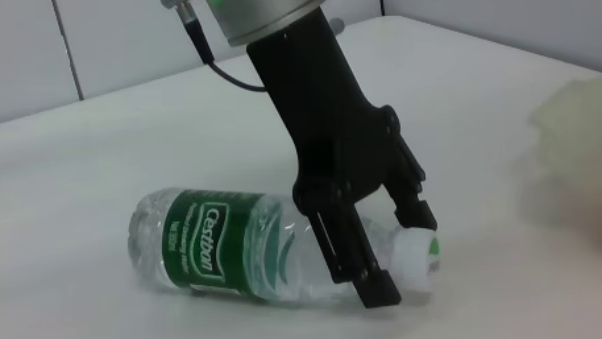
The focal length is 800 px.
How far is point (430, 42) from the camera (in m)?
0.871
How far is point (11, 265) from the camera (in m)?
0.564
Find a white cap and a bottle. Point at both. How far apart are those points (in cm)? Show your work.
White cap: at (416, 252), depth: about 40.3 cm
Bottle: at (241, 244), depth: about 42.6 cm
Gap across the image: about 8.8 cm
Depth gap = 42.6 - 40.3 = 2.3 cm
Distance = sqrt(gap across the image^2 + depth gap^2) = sqrt(8.8^2 + 2.3^2) = 9.1 cm
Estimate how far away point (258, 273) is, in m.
0.425
